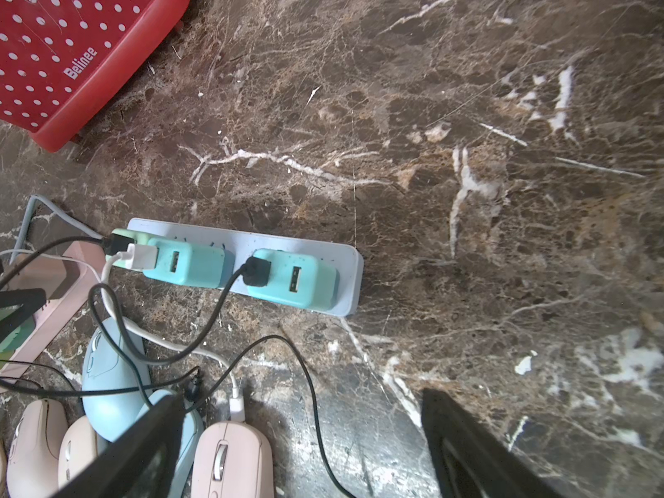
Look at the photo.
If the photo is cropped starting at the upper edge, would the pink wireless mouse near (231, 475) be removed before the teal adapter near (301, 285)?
no
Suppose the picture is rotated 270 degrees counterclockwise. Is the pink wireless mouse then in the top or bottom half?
top
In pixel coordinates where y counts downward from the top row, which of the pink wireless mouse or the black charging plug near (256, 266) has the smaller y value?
the black charging plug
